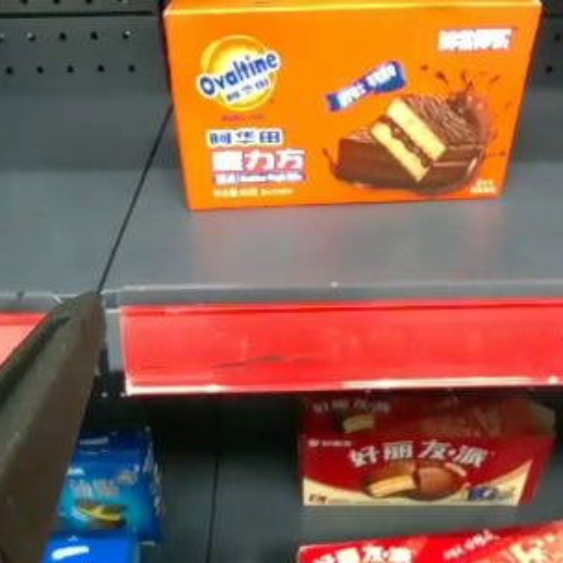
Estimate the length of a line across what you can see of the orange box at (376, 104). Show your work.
Actual size ≈ 18.7 cm
Opposite edges: (175, 104), (519, 104)
Size in pixels = 519 − 175 = 344 px
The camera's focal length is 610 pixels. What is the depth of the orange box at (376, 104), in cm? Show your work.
Depth = focal length × actual size / size in pixels = 610 × 18.7 / 344 = 33.2 cm
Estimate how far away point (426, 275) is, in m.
0.300
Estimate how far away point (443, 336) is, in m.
0.294
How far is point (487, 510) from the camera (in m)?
0.701
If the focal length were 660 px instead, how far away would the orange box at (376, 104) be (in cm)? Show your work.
Depth = focal length × actual size / size in pixels = 660 × 18.7 / 344 = 35.9 cm
